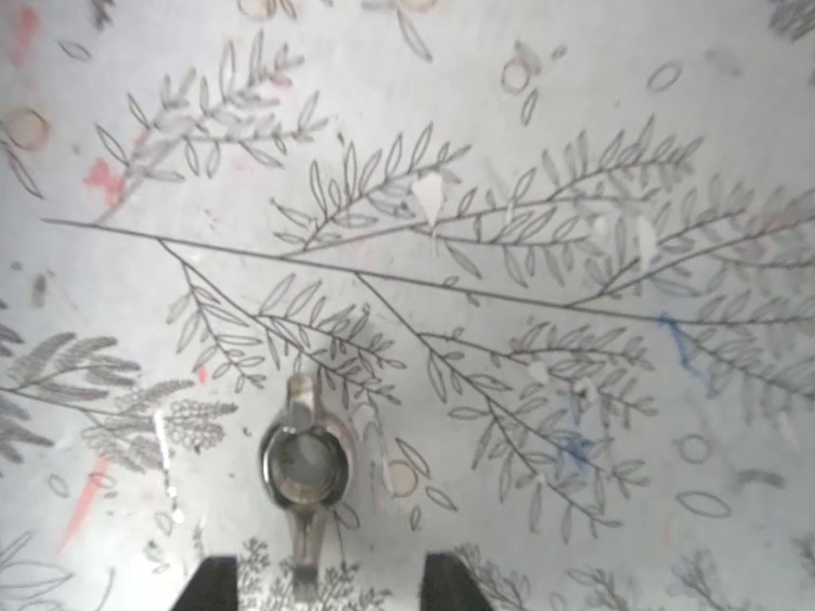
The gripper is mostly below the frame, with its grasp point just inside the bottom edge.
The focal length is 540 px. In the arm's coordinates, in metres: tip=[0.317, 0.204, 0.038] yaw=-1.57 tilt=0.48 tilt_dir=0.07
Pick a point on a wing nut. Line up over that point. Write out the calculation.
Wing nut: at (303, 465)
Going straight down, the gripper lands at: (334, 540)
Gap right in the image ≈ -0.006 m
Gap up in the image ≈ 0.014 m
Image right, in the arm's axes = (cos(yaw), sin(yaw)) = (cos(-1.57), sin(-1.57)) = (0.001, -1.000)
Image up, in the arm's axes = (-sin(yaw), cos(yaw)) = (1.000, 0.001)
Move = gap right × image right + gap up × image up = -0.006 × (0.001, -1.000) + 0.014 × (1.000, 0.001) = (0.014, 0.006) m
New position = tip + move = (0.317, 0.204) + (0.014, 0.006) = (0.331, 0.210) m
Length of the move = √(0.014² + 0.006²) = 0.015 m
Lined up already (within 0.02 m)? 0.015 < 0.02, so yes
